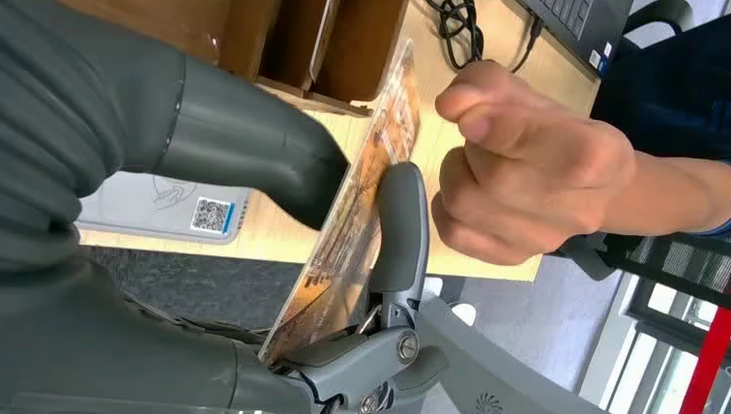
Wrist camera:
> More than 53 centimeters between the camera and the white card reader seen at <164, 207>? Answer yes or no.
no
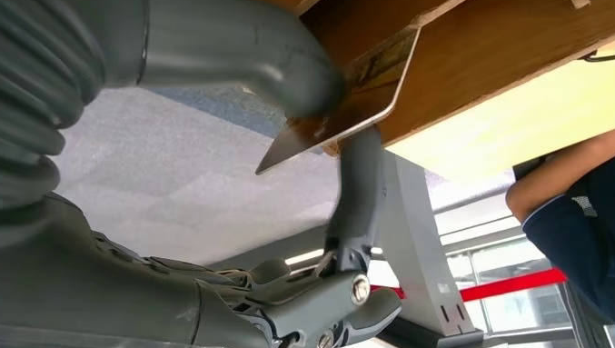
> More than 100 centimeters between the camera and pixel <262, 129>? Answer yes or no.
yes
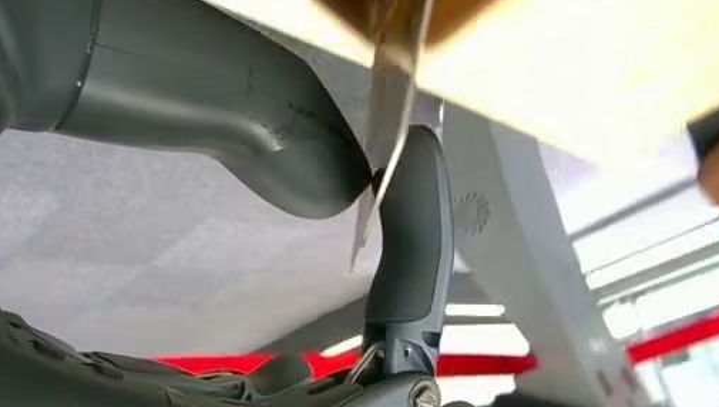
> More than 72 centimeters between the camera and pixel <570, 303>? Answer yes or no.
yes
